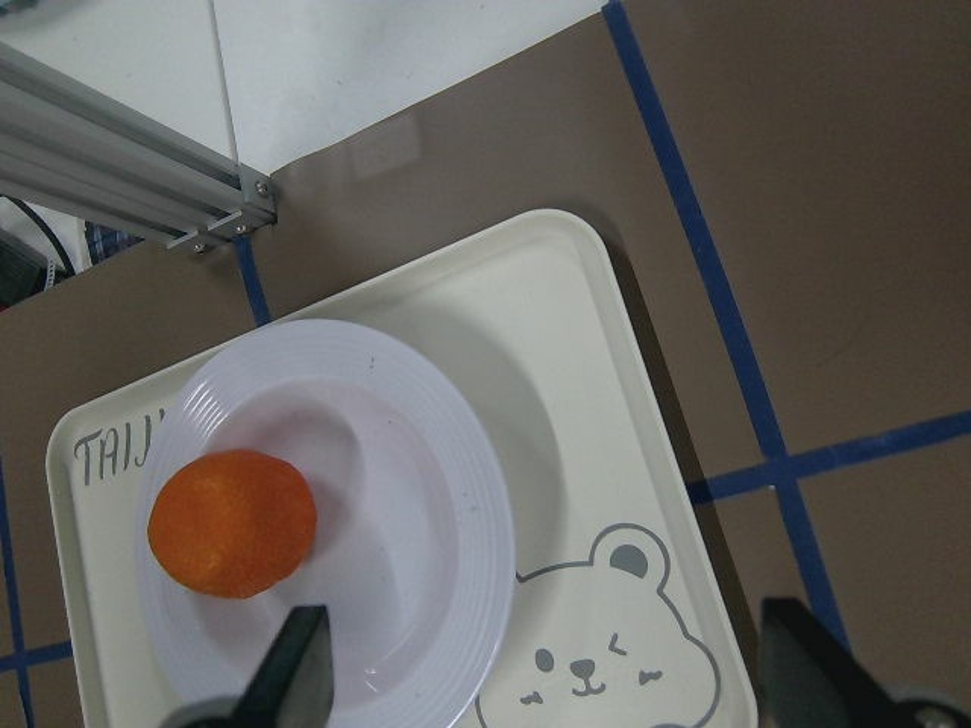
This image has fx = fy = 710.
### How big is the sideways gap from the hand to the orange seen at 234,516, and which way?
Maybe 12.7 cm to the left.

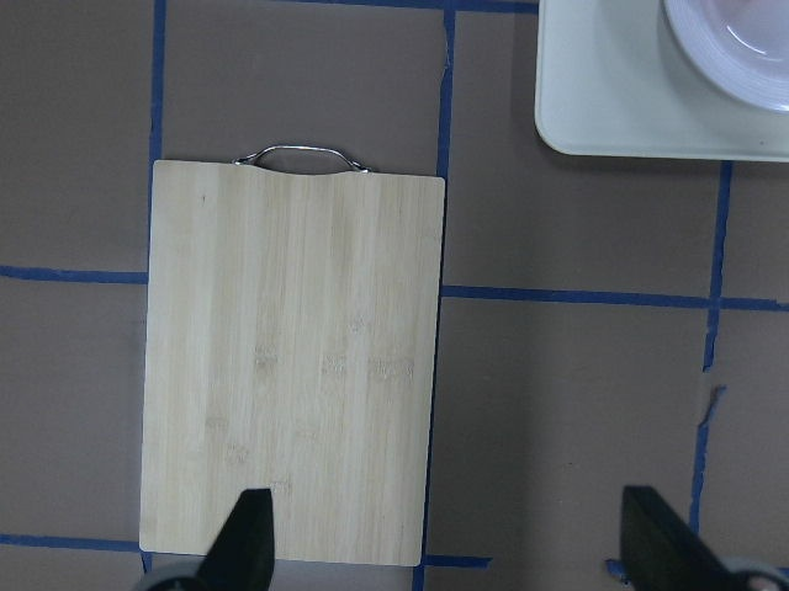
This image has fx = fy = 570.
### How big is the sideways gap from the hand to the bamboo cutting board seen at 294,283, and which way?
Maybe 10.2 cm to the left.

